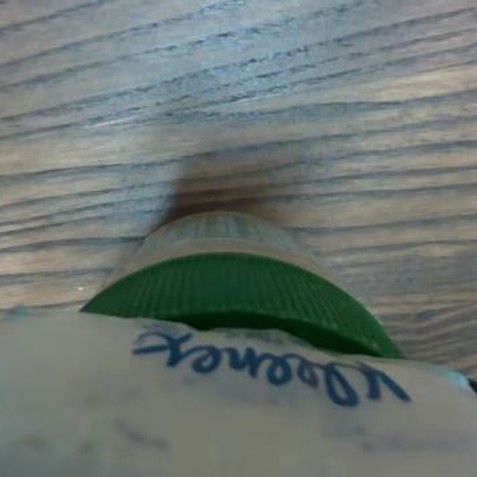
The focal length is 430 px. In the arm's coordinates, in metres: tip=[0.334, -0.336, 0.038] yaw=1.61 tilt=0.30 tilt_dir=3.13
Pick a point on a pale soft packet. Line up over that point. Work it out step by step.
Pale soft packet: at (188, 424)
Going straight down, the gripper lands at: (210, 324)
Offset right in the image ≈ -0.003 m
Offset up in the image ≈ 0.019 m (as if seen from straight overhead; perspective puts the point's pixel below the landing spot)
Image right, in the arm's axes = (cos(yaw), sin(yaw)) = (cos(1.61), sin(1.61)) = (-0.039, 0.999)
Image up, in the arm's axes = (-sin(yaw), cos(yaw)) = (-0.999, -0.039)
Move = offset right × image right + offset up × image up = -0.003 × (-0.039, 0.999) + 0.019 × (-0.999, -0.039) = (-0.019, -0.004) m
Target = tip + move = (0.334, -0.336) + (-0.019, -0.004) = (0.315, -0.340) m
Length of the move = √((-0.019)² + (-0.004)²) = 0.019 m
Lined up already (within 0.02 m)? 0.019 < 0.02, so yes
